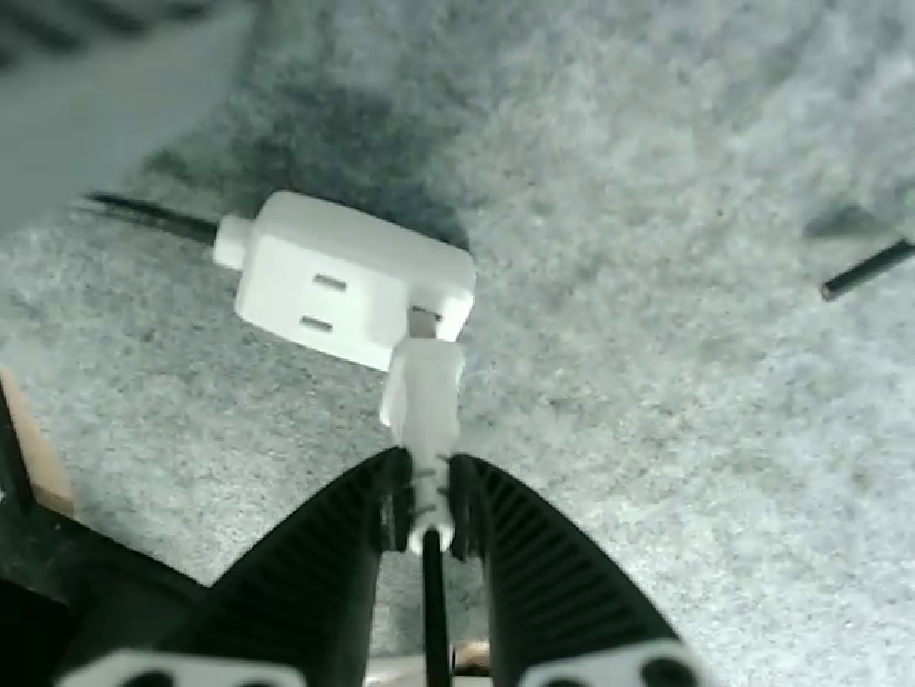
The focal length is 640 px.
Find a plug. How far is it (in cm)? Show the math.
Pixel: (335, 278)
Edge pixels: (216, 240), (463, 322)
Size in pixels = sqrt((463 - 216)^2 + (322 - 240)^2) = 260 px
Real size: about 5.6 cm
Depth = focal length * real size / size in pixels = 640 * 5.6 / 260 = 13.8 cm
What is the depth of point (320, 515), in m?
0.10
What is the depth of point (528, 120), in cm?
13.0
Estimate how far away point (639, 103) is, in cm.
12.7
